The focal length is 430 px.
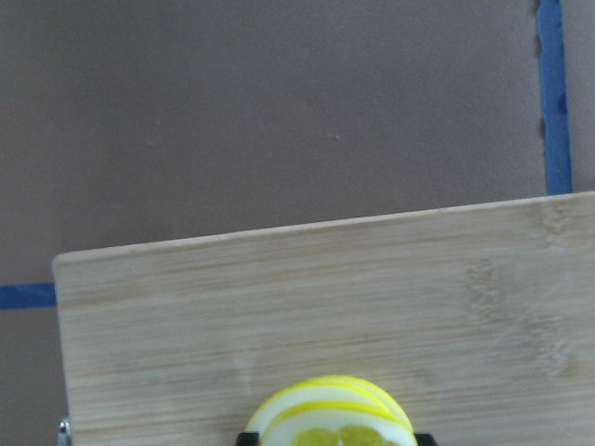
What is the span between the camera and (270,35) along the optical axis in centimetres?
17.7

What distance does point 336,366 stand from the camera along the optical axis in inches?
6.23

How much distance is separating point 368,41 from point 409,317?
4.38 inches

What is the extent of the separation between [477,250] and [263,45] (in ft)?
0.385

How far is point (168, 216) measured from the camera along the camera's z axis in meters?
0.178

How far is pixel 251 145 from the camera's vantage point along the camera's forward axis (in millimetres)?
178

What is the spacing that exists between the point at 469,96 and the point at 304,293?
105mm

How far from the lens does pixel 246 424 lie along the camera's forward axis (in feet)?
0.522

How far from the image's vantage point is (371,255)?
6.24 inches

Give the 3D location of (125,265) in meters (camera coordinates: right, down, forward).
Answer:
(-0.065, 0.016, 0.161)

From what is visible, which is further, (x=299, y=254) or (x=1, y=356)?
(x=1, y=356)

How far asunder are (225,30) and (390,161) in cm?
8.7

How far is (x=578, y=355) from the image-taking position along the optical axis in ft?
0.516

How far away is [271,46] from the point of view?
177 millimetres

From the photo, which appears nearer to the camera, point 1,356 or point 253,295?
point 253,295

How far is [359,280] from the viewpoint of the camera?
15.8cm

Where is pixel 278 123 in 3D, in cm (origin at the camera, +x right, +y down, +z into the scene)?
(-0.8, -4.1, 17.7)

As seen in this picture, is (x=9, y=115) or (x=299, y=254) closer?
(x=299, y=254)

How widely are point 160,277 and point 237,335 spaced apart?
3.6 centimetres

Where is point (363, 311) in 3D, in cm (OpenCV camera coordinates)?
(2.4, 3.3, 15.8)

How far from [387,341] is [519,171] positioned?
88 mm
